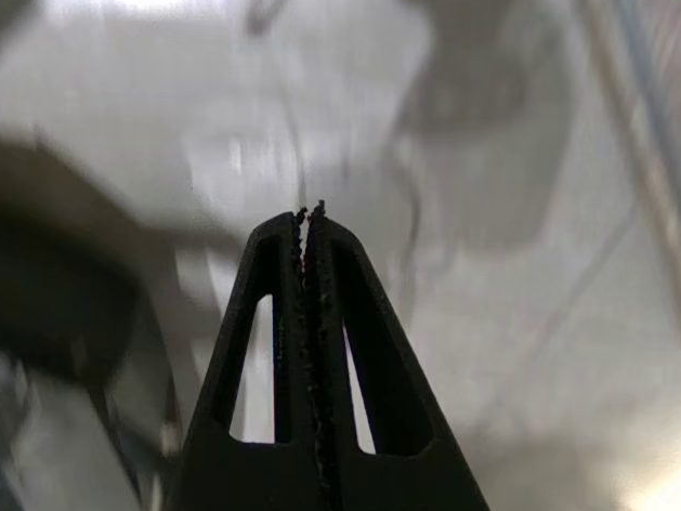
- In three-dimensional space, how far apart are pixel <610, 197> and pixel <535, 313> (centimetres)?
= 14.5
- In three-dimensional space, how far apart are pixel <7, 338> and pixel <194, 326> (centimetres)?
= 32.0
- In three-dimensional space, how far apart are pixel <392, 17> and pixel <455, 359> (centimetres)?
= 38.8
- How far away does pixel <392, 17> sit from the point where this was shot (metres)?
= 0.546
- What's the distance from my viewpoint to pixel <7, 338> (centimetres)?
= 42.1
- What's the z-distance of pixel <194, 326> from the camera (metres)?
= 0.735
